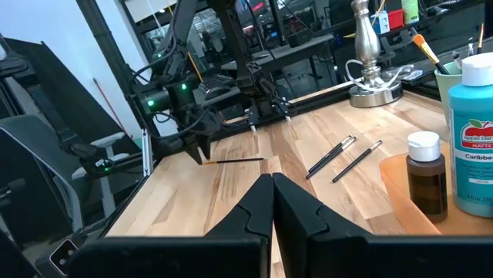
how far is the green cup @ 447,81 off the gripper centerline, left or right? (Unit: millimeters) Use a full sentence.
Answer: The side-to-side move that centers the gripper on the green cup @ 447,81 is 275 millimetres right.
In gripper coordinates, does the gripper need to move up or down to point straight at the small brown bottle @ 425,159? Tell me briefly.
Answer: Move the gripper down.
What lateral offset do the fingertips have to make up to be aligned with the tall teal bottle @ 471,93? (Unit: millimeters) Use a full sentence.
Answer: The side offset from the fingertips to the tall teal bottle @ 471,93 works out to 183 millimetres right.
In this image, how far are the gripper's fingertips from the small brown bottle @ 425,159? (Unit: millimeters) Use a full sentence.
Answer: The gap from the gripper tips to the small brown bottle @ 425,159 is around 212 millimetres.
